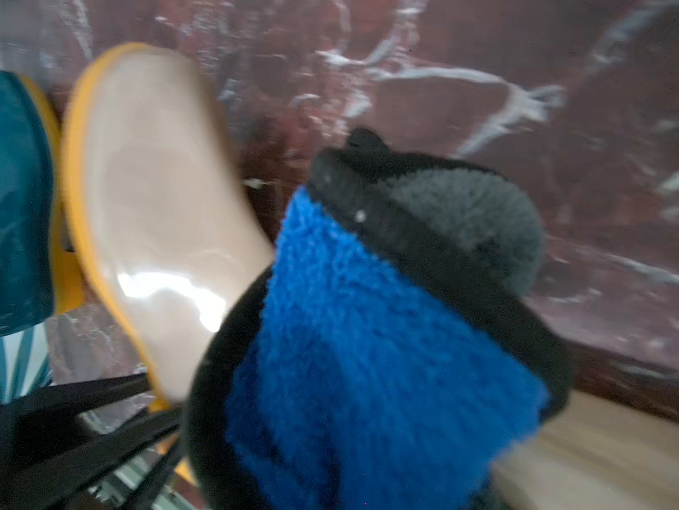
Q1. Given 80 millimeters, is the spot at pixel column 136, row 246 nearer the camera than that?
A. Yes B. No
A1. B.

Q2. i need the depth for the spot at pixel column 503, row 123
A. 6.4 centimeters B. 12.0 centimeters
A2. B.

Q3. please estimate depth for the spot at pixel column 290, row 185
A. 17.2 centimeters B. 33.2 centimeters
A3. A.

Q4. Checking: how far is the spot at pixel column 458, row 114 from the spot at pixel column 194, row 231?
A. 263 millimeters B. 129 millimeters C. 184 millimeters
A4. B.

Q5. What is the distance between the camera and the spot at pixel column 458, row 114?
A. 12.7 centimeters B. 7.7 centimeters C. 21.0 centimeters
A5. A.

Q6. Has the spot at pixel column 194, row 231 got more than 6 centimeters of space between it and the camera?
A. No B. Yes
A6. B.

